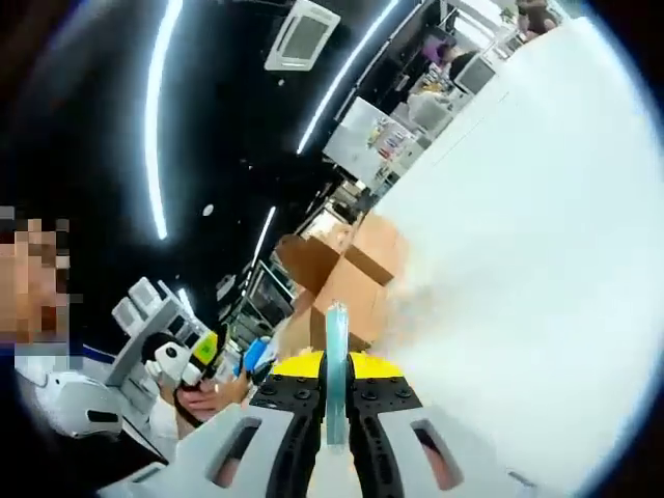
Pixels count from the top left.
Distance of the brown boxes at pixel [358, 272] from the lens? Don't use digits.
Twenty-eight centimetres
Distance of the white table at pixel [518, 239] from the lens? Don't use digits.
Twelve centimetres
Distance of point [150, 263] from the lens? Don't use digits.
Two hundred thirty-six centimetres
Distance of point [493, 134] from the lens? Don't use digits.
Twenty-seven centimetres
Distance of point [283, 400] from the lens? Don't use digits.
Six centimetres
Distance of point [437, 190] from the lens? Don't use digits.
Thirty-nine centimetres
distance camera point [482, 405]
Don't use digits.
Seven centimetres
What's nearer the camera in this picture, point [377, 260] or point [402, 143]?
Point [377, 260]
